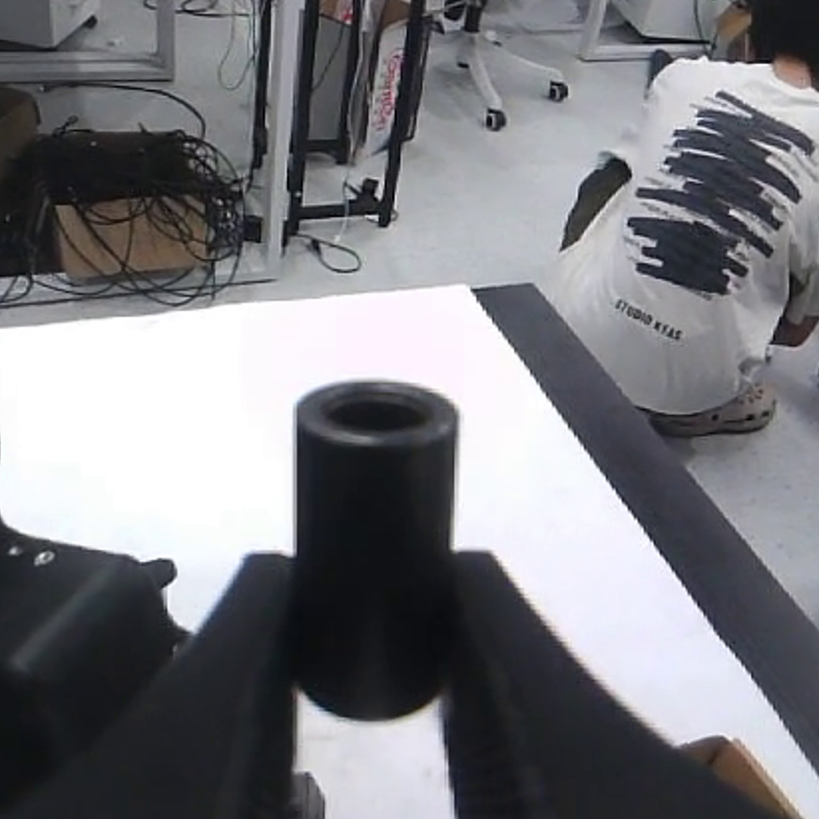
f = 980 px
true width of the upright black sleeve at (373, 546) - 1.7 centimetres.
length of the upright black sleeve at (373, 546) - 3.8 centimetres.
viewer distance to the upright black sleeve at (373, 546) - 10.4 centimetres.
